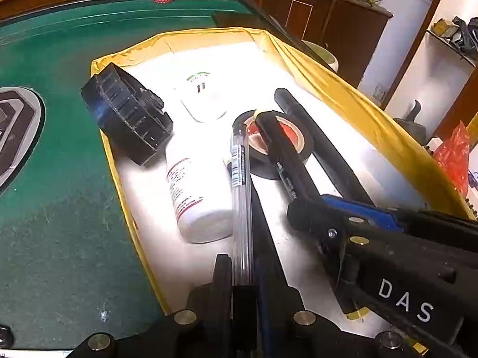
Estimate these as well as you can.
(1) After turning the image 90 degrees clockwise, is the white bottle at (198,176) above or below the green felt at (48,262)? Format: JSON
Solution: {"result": "below"}
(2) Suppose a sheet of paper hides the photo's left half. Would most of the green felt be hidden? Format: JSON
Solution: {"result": "yes"}
